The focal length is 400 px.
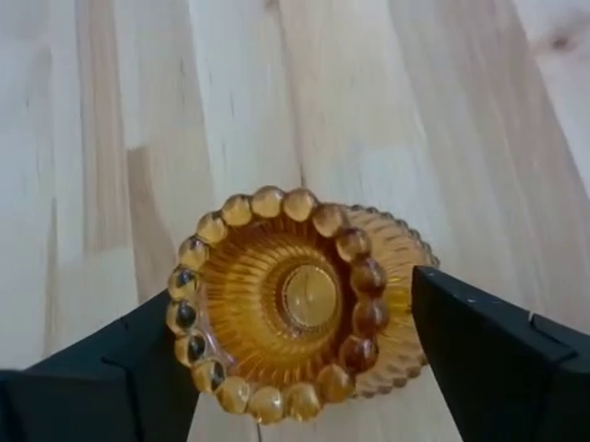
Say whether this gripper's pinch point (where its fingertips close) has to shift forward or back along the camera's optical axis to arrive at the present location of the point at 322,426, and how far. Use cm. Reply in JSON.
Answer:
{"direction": "forward", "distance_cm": 3.7}

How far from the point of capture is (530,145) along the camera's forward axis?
0.141 meters

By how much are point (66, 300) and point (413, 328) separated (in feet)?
0.534

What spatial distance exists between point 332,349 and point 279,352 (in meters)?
0.011

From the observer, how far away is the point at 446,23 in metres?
0.156

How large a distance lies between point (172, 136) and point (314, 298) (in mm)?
128

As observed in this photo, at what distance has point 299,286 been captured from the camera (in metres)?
0.090

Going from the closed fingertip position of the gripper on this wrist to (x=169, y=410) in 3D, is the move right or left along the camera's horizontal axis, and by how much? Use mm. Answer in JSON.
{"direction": "left", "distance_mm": 31}

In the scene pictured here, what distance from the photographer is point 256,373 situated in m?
0.080

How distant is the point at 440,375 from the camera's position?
91mm

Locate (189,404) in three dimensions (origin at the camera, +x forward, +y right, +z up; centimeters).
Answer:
(8.3, -2.2, -3.9)

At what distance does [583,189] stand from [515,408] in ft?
0.325

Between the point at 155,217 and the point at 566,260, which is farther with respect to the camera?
the point at 155,217

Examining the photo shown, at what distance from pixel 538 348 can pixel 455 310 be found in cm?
2.1

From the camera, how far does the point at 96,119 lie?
0.201 meters

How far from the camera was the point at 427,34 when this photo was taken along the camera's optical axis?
0.517 feet

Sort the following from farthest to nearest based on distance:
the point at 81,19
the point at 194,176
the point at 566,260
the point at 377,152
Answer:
the point at 81,19 > the point at 194,176 > the point at 377,152 > the point at 566,260

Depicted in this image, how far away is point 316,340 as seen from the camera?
0.084m

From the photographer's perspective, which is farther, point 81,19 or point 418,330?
point 81,19

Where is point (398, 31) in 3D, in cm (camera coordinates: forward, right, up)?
(16.1, 4.2, 7.7)

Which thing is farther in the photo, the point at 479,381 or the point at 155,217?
the point at 155,217

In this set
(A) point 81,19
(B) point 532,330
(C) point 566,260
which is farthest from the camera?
(A) point 81,19

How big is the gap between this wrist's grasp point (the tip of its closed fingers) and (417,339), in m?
0.030

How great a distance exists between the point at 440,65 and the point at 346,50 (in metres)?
0.039

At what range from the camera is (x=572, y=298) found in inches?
5.11

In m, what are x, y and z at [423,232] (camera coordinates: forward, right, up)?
(0.147, 0.047, -0.004)

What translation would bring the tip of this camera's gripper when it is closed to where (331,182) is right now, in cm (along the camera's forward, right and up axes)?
(5.1, 0.7, 3.4)
